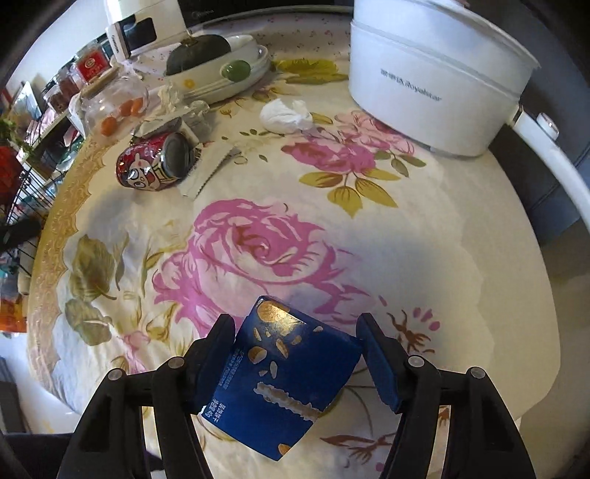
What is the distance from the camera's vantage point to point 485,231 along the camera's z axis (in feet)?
0.550

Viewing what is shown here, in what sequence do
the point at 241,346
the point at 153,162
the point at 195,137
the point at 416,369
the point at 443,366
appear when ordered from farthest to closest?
1. the point at 195,137
2. the point at 153,162
3. the point at 443,366
4. the point at 241,346
5. the point at 416,369

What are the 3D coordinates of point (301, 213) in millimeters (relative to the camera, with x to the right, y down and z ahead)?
(4, -37, 182)

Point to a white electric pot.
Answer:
(434, 80)

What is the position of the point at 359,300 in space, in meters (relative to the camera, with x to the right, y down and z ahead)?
(0.044, 0.029, 0.154)

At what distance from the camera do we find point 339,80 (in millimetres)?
268

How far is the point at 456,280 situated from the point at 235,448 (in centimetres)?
21.4

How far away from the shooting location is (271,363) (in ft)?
0.314

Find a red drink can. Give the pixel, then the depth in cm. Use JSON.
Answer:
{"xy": [148, 165], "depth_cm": 17.3}

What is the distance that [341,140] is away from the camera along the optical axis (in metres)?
0.215

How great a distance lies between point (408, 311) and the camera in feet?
0.486

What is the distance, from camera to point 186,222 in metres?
0.190

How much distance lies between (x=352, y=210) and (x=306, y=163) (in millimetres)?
67

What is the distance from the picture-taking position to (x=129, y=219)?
19.9cm

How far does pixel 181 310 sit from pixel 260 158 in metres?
0.160

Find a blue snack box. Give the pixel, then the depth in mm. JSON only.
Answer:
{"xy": [284, 375], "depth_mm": 94}

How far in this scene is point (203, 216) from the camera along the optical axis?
7.41 inches

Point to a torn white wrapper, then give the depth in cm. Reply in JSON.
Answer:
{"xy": [199, 176], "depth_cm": 20.0}

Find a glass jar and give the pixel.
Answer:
(114, 102)

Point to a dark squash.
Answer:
(199, 51)

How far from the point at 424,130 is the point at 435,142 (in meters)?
0.019

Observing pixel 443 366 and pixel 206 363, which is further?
pixel 443 366
